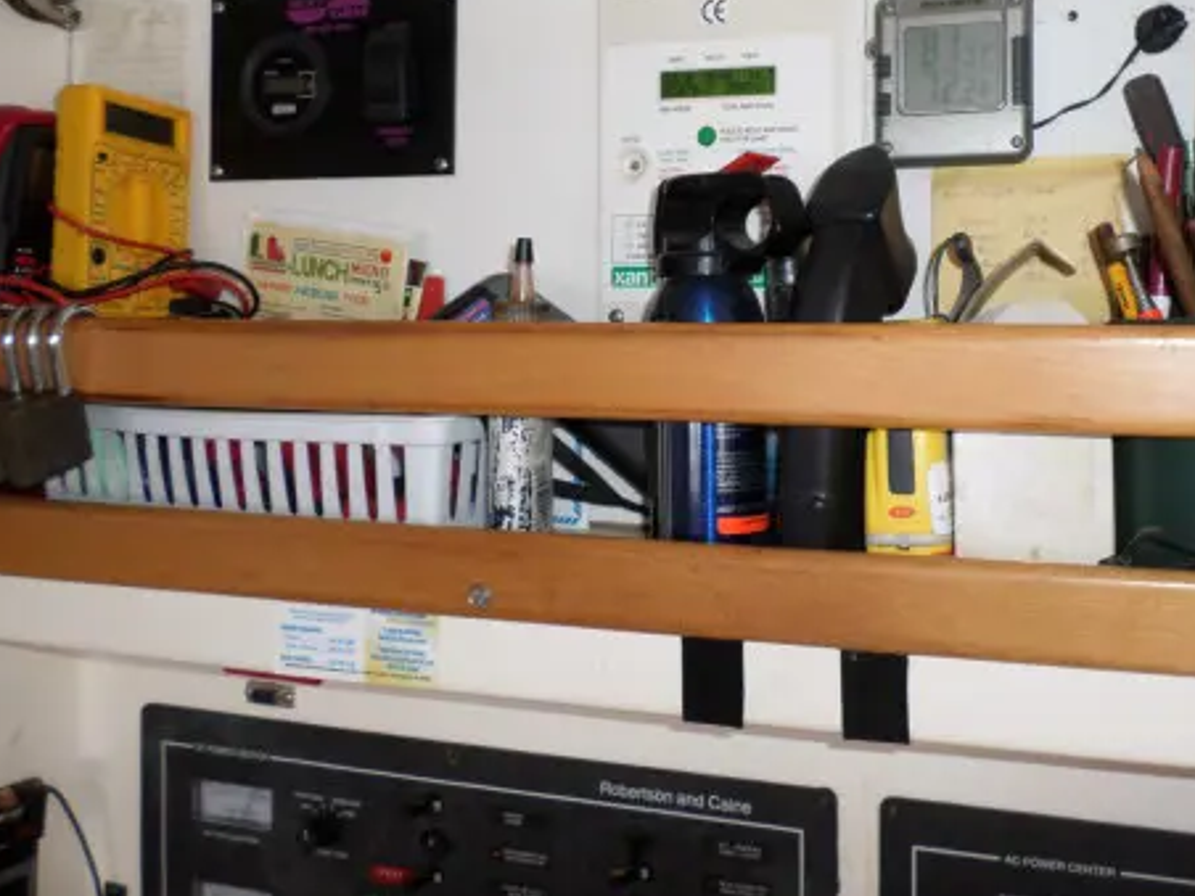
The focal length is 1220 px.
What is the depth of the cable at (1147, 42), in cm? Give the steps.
Edge pixels: (1040, 130), (1168, 3)
Real size parallel to the image plane ≈ 8.3 cm
Size in pixels = √((1168 − 1040)² + (130 − 3)²) = 180 px
Depth = focal length × real size / size in pixels = 1220 × 8.3 / 180 = 56.3 cm
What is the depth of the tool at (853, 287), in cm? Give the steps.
Edge pixels: (874, 145), (813, 549)
Real size parallel to the image plane ≈ 17.9 cm
Size in pixels = √((874 − 813)² + (549 − 145)²) = 409 px
Depth = focal length × real size / size in pixels = 1220 × 17.9 / 409 = 53.4 cm
